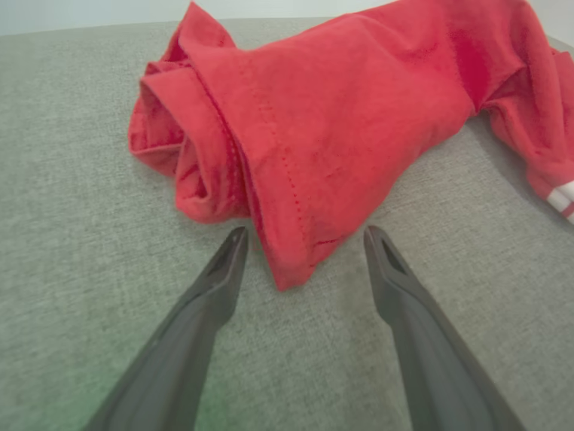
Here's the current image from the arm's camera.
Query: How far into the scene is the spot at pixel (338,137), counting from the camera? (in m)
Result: 0.110 m.
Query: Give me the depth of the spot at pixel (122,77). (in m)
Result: 0.169 m.
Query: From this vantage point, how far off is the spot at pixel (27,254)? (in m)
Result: 0.096 m.
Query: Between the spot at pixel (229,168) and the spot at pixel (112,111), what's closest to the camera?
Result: The spot at pixel (229,168).
